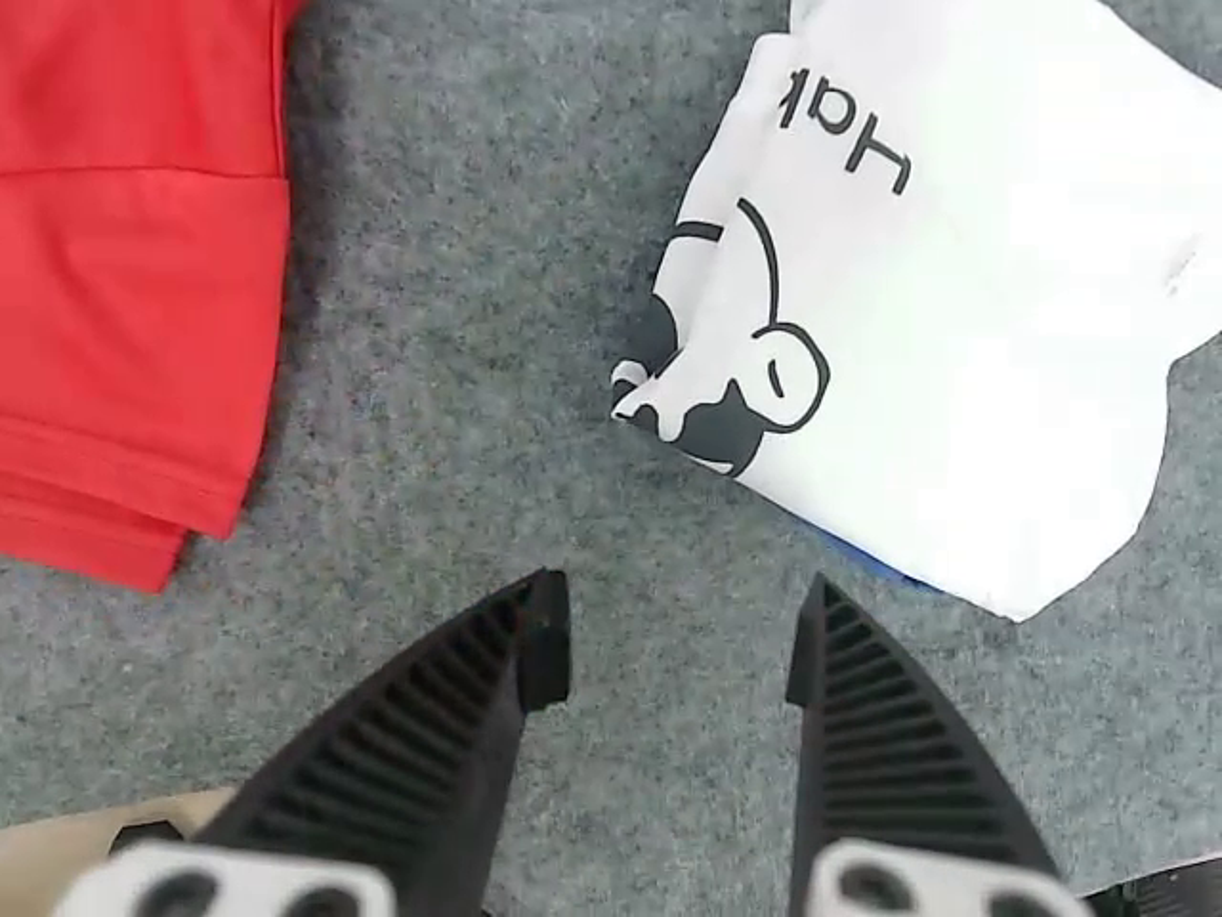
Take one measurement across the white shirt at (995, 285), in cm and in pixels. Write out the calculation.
Physical size ≈ 13.9 cm
Opposite edges: (701, 159), (1173, 362)
Size in the image = √((1173 − 701)² + (362 − 159)²) = 514 px
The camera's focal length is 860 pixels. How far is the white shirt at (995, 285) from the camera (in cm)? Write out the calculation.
Distance from the camera = focal length × physical size / size in the image = 860 × 13.9 / 514 = 23.3 cm
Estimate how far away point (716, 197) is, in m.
0.228
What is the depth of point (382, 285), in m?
0.247
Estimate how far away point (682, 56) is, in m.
0.249
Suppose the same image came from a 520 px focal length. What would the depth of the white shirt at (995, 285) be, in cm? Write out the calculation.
Distance from the camera = focal length × physical size / size in the image = 520 × 13.9 / 514 = 14.1 cm
